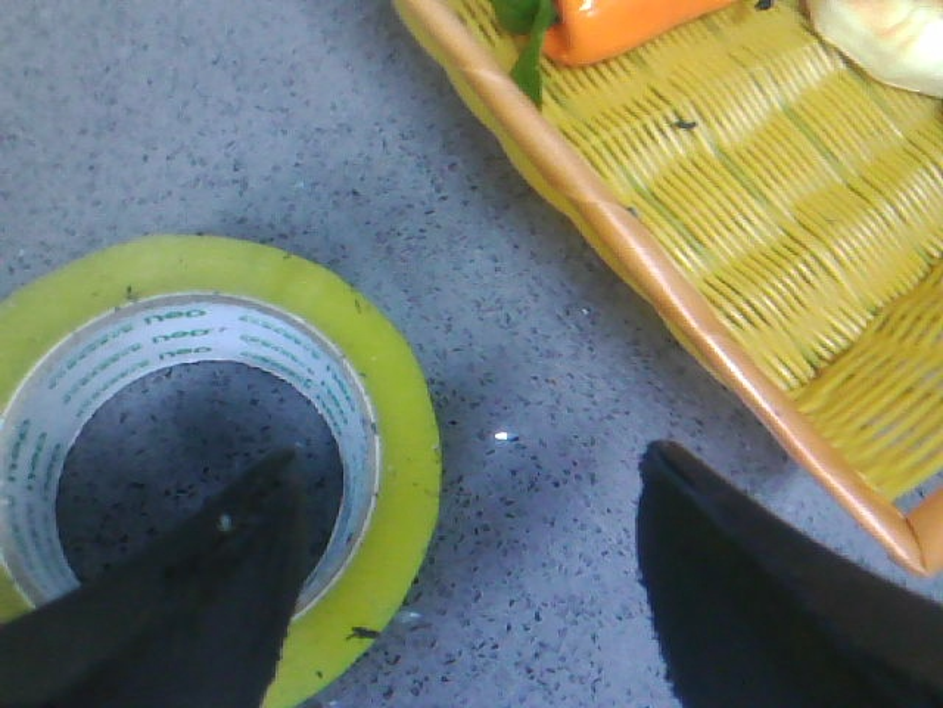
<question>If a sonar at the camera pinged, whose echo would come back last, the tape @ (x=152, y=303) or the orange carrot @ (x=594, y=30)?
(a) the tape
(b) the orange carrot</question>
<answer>(b) the orange carrot</answer>
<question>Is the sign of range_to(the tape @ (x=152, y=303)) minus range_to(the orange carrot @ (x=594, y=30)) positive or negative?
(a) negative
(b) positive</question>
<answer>(a) negative</answer>
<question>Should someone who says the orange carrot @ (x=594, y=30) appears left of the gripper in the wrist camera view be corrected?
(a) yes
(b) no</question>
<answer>(a) yes</answer>
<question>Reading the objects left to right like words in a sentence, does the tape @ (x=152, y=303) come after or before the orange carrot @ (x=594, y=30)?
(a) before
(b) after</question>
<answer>(a) before</answer>
